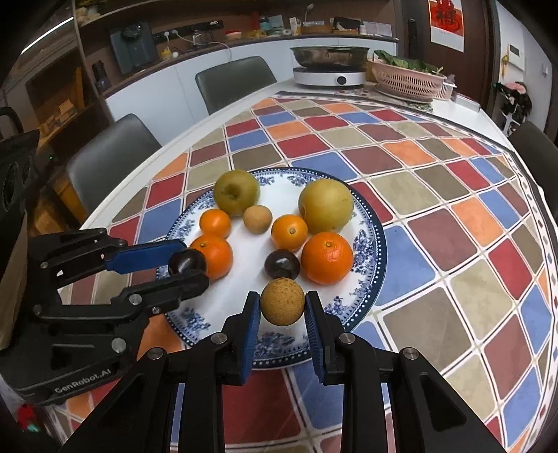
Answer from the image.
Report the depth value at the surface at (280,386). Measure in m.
0.126 m
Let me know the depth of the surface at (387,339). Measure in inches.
5.3 in
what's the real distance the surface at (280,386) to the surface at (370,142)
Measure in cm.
34.3 cm
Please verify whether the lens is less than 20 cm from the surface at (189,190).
no
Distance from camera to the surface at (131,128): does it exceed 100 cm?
no
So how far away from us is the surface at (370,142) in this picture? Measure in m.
0.299 m
